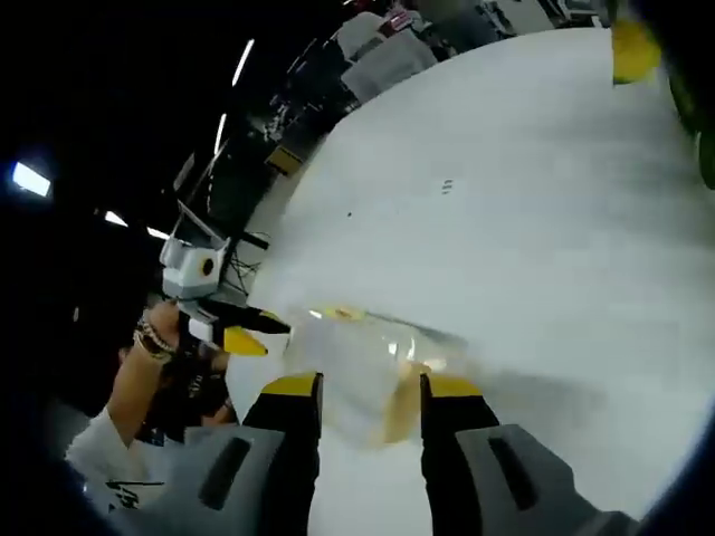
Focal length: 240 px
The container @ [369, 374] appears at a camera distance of 10.2 in.
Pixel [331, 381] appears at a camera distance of 11.9 in.
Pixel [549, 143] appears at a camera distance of 7.2 in.
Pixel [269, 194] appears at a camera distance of 194.0 in.
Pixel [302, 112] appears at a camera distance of 166.9 in.
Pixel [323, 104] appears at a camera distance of 160.9 in.
